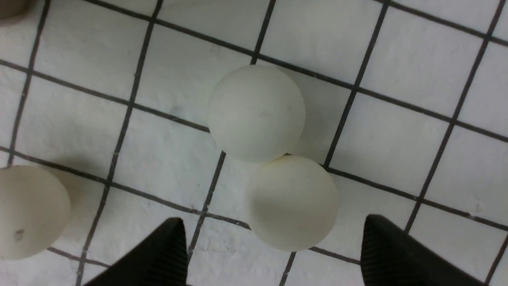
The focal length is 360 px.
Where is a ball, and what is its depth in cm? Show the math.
Location: (256, 106)
Edge pixels: (255, 162), (258, 65)
Apparent size = √((258 - 255)² + (162 - 65)²) = 97 px
Real size ≈ 4.0 cm
Depth = focal length · real size / apparent size = 360 · 4.0 / 97 = 14.8 cm
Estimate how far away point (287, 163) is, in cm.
15.3
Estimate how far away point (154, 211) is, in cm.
18.0
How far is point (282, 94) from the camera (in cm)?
14.7
